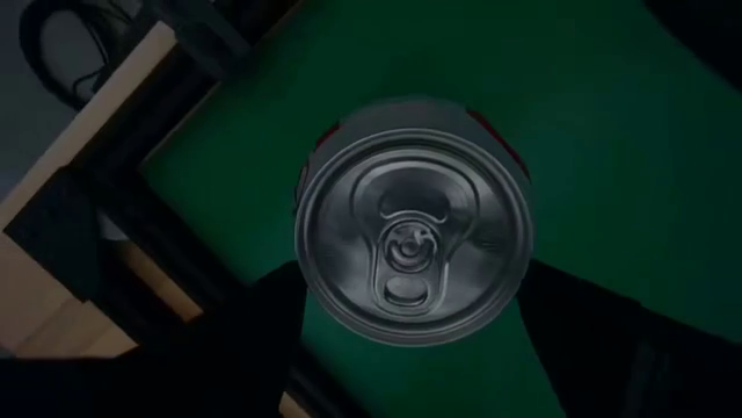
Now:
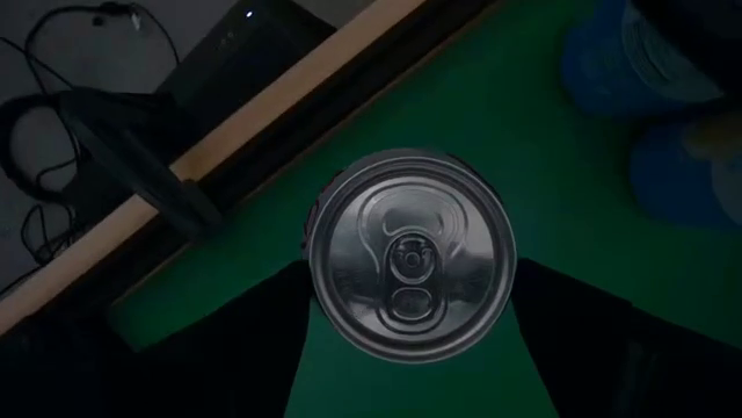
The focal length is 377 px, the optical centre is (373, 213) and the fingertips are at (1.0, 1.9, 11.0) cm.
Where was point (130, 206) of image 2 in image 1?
[154, 36]
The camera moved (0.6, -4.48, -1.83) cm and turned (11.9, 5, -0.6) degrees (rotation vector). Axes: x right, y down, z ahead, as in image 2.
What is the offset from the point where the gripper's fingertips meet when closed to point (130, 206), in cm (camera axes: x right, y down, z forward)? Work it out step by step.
Match in image 1: (154, 36)
Lens distortion: small
Without the rotation = (154, 36) rotated by (-11.9, -5, 0.6) degrees = (127, 115)
Parallax in y = 115 − 206 = -91 px
Pixels from centre = 115 − 213 = -98 px
Depth = (focal length × move down − pixels from centre × move ahead) ÷ parallax = (377 × (-4.48) − (-98) × (-1.83)) ÷ (-91) = (-1688.96 − 179.34) ÷ (-91) = -1868.3 ÷ (-91) = 20.5 cm
Right of the camera ≈ -13.4 cm
Down from the camera ≈ -0.4 cm
Offset = (right, down, depth) − fingertips = (-13.4, -0.4, 20.5) − (1.0, 1.9, 11.0) = (-14.4, -2.3, 9.5) cm
Would closing now pinch that exact spot? no
